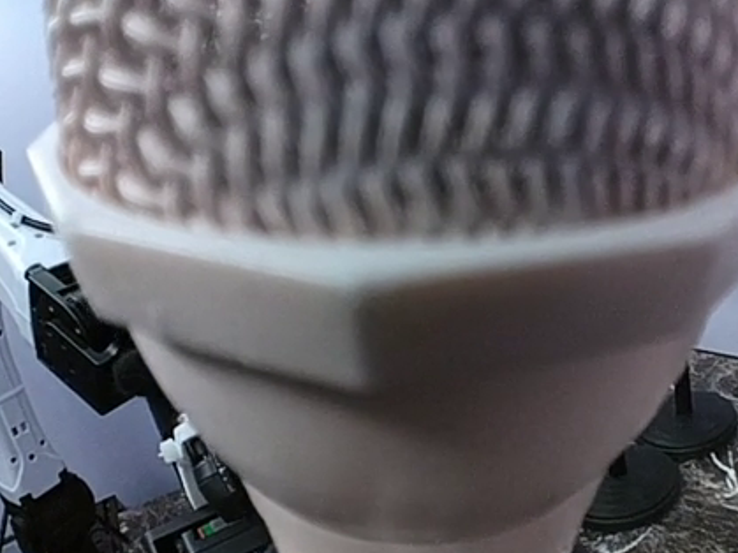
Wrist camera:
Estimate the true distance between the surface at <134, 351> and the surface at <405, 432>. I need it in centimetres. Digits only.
27

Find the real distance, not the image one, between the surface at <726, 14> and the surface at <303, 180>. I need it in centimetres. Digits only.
3

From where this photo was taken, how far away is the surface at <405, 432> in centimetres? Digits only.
4

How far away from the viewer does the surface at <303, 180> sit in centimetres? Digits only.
4

